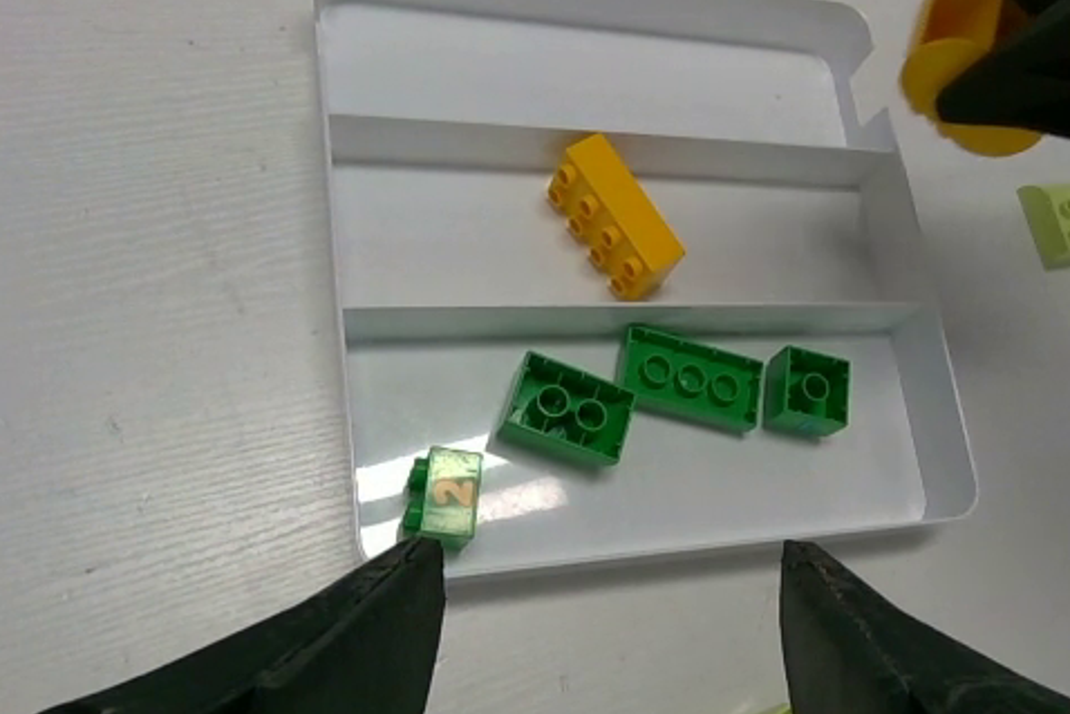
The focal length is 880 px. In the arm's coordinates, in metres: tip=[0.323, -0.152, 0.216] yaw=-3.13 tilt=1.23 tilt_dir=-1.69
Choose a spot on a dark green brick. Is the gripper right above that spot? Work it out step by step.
Dark green brick: at (444, 493)
Going straight down, the gripper lands at: (440, 662)
Error right in the image ≈ -0.008 m
Error up in the image ≈ 0.056 m
Image right, in the arm's axes = (cos(yaw), sin(yaw)) = (cos(-3.13), sin(-3.13)) = (-1.000, -0.012)
Image up, in the arm's axes = (-sin(yaw), cos(yaw)) = (0.012, -1.000)
Move = error right · image right + error up · image up = -0.008 · (-1.000, -0.012) + 0.056 · (0.012, -1.000) = (0.009, -0.056) m
New position = tip + move = (0.323, -0.152) + (0.009, -0.056) = (0.332, -0.208) m
Length of the move = √(0.009² + (-0.056)²) = 0.057 m
Lined up (within 0.02 m)? 0.057 ≥ 0.02, so no
